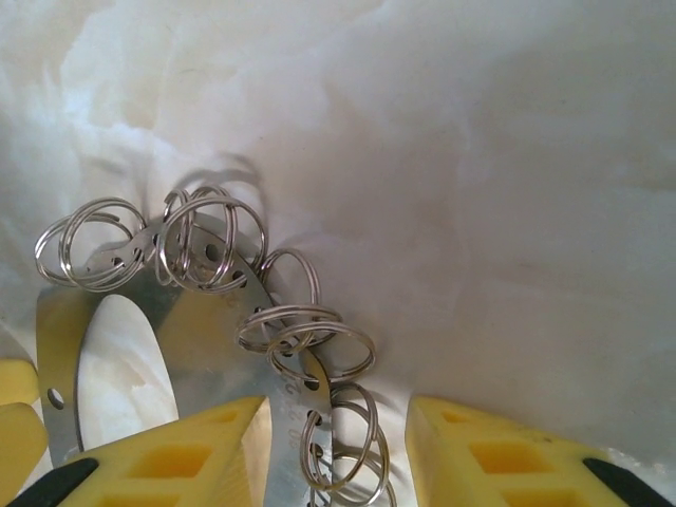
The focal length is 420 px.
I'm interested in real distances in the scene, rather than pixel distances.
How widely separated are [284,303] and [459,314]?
4.0cm

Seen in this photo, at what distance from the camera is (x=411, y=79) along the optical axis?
0.07m

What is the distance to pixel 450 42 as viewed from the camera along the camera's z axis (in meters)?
0.07

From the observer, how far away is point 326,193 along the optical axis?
0.09 meters

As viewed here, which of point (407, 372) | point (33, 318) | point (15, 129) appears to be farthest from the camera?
point (33, 318)

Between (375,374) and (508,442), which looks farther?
(375,374)

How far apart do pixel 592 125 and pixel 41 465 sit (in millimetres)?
231

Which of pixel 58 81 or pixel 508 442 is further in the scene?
pixel 58 81

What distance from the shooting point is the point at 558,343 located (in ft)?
0.25

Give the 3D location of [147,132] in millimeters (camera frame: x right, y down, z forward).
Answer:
(-47, -31, 102)

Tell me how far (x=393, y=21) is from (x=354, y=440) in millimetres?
91

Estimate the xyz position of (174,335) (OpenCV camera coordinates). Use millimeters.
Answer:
(-46, 22, 117)

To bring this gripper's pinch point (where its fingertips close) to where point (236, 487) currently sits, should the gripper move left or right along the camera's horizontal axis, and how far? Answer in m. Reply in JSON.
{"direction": "left", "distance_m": 0.017}

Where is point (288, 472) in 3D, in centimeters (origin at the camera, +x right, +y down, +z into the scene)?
(-1.3, 5.8, 11.2)

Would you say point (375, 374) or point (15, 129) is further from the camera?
point (15, 129)

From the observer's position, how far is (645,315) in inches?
2.68

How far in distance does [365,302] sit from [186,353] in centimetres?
5.9

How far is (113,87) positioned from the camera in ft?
0.34

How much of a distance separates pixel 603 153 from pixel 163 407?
0.434 feet

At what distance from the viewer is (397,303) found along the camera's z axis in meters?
0.09

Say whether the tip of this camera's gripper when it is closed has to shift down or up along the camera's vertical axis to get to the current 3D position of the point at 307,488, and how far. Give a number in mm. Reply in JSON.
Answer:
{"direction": "down", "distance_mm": 26}

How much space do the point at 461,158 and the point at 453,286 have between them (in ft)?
0.08

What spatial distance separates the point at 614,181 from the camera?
65mm

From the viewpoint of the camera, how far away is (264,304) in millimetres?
99

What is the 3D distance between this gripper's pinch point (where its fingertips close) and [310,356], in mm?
15

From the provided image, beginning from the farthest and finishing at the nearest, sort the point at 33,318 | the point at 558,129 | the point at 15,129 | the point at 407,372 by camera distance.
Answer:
the point at 33,318, the point at 15,129, the point at 407,372, the point at 558,129

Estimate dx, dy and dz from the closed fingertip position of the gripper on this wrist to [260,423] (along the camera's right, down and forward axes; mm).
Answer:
(-16, -2, -10)
